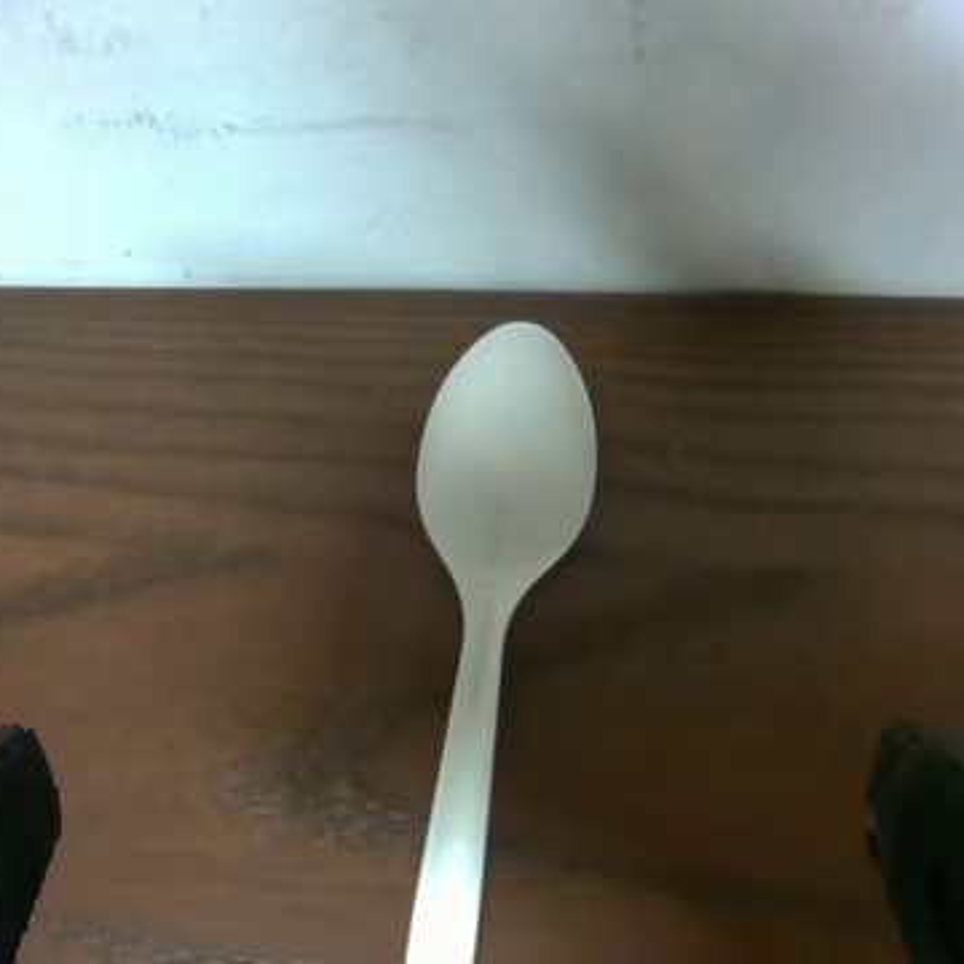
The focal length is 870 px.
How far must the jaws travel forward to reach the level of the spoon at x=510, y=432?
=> Around 106mm.
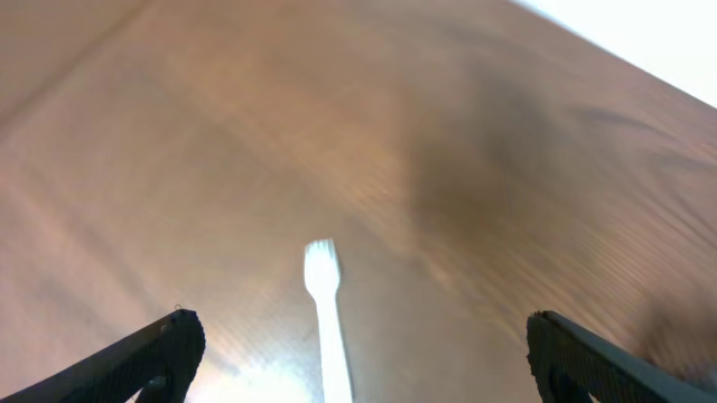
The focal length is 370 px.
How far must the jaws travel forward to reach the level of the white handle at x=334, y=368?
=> Around 167mm.
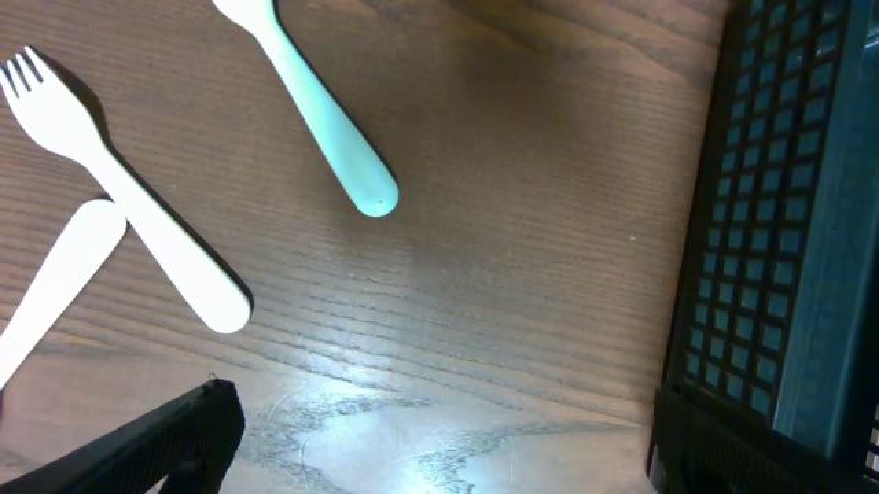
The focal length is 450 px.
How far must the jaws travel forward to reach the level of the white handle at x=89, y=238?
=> Around 117mm.
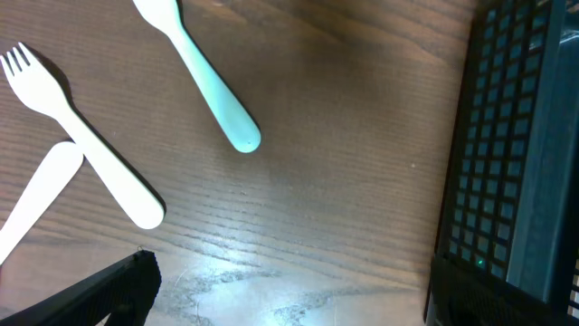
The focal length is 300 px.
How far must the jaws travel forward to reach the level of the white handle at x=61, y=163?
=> Around 117mm.
